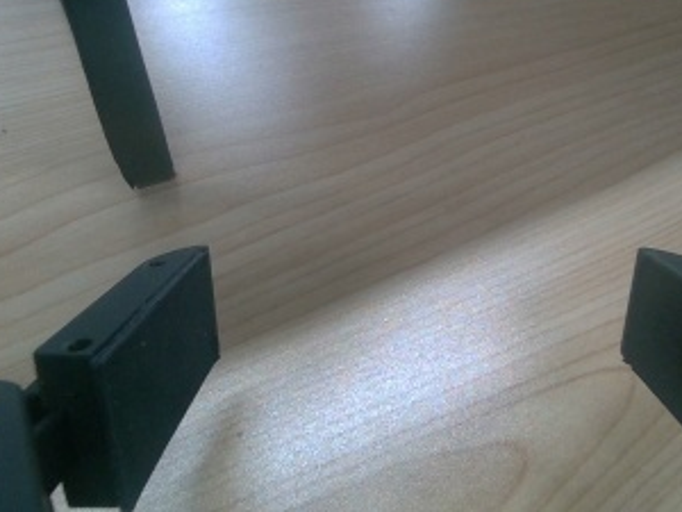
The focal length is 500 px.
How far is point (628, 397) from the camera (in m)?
0.125
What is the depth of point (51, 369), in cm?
6.0
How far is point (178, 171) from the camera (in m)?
0.163
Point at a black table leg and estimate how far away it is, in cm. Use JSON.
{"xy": [117, 78], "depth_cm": 12.4}
